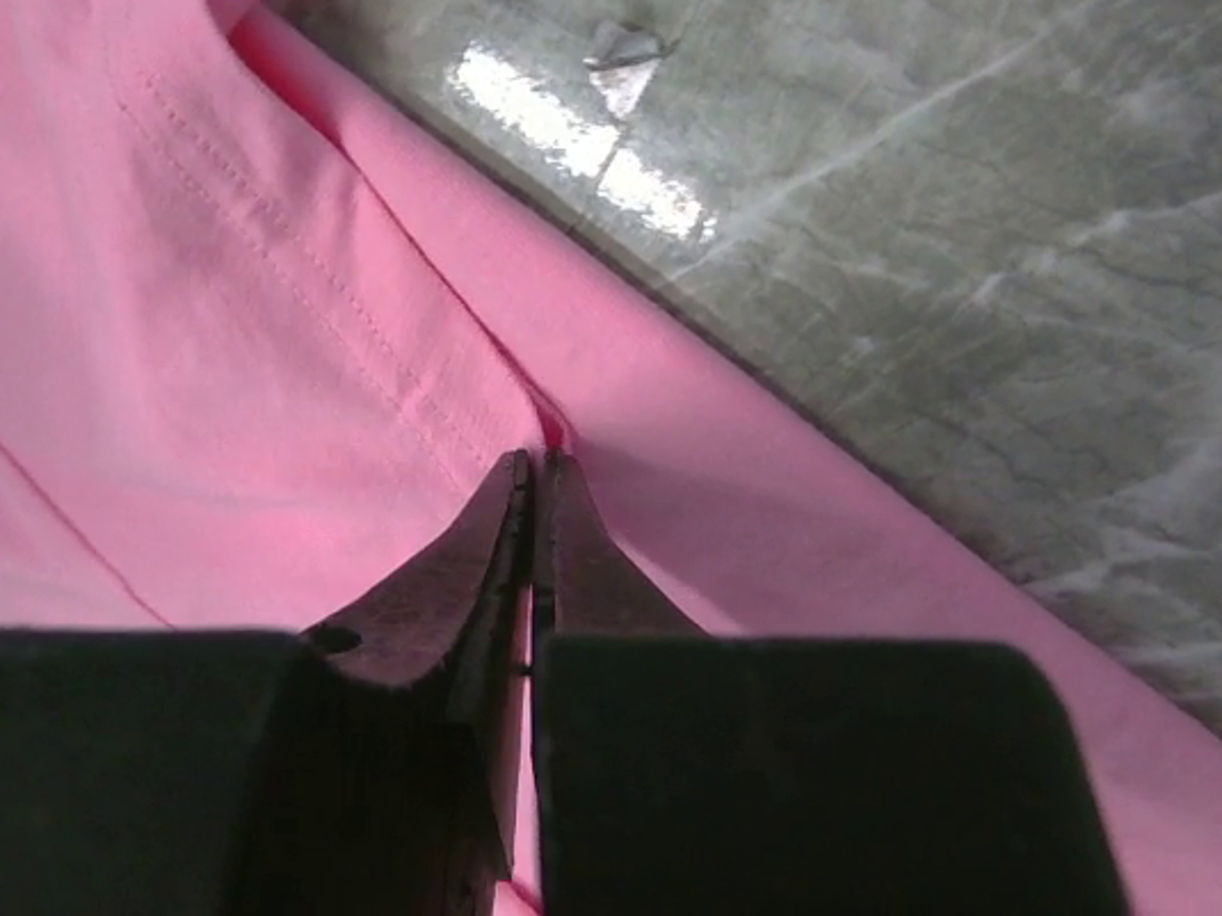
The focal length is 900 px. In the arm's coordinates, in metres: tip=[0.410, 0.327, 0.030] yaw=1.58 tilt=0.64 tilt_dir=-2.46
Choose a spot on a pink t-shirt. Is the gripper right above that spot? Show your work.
Pink t-shirt: at (167, 231)
Spot straight below the gripper: (556, 457)
Gap right in the image ≈ -0.070 m
Gap up in the image ≈ 0.035 m
Image right, in the arm's axes = (cos(yaw), sin(yaw)) = (cos(1.58), sin(1.58)) = (-0.009, 1.000)
Image up, in the arm's axes = (-sin(yaw), cos(yaw)) = (-1.000, -0.009)
Move = gap right × image right + gap up × image up = -0.070 × (-0.009, 1.000) + 0.035 × (-1.000, -0.009) = (-0.034, -0.070) m
New position = tip + move = (0.410, 0.327) + (-0.034, -0.070) = (0.376, 0.257) m
Distance to move = √((-0.034)² + (-0.070)²) = 0.078 m
Lined up (within 0.02 m)? 0.078 ≥ 0.02, so no
